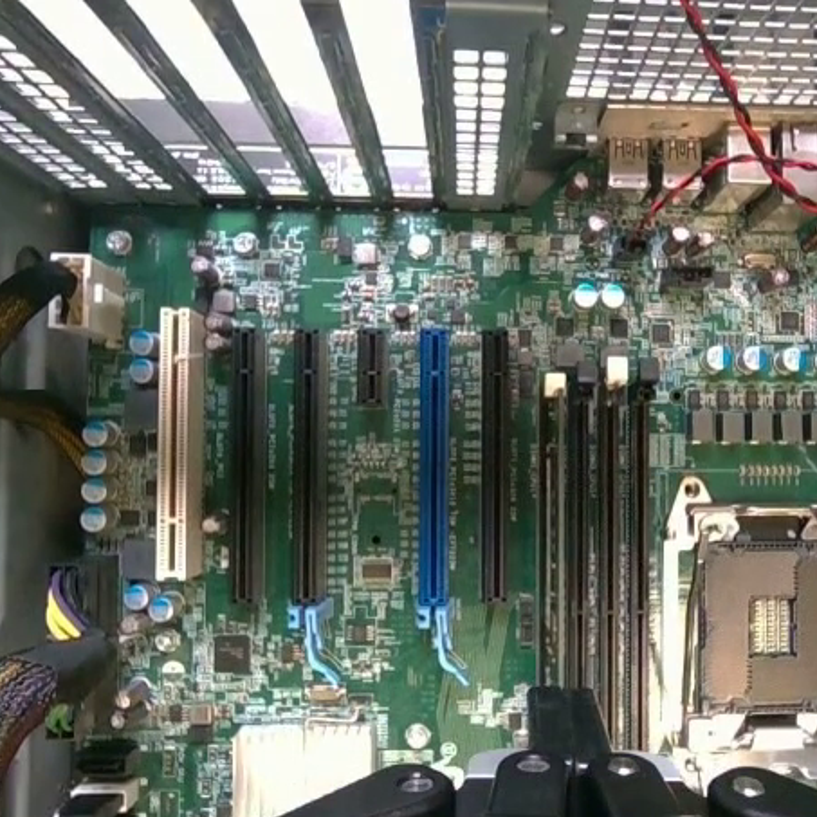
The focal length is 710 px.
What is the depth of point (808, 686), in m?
0.24
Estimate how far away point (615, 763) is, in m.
0.10
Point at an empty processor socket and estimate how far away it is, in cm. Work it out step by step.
Location: (776, 623)
Edges: (770, 547), (770, 707)
Apparent size = 707 - 547 = 160 px
True size ~ 5.5 cm
Depth = focal length * true size / apparent size = 710 * 5.5 / 160 = 24.4 cm
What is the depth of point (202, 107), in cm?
17.6
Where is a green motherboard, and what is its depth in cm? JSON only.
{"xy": [383, 469], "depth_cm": 24.0}
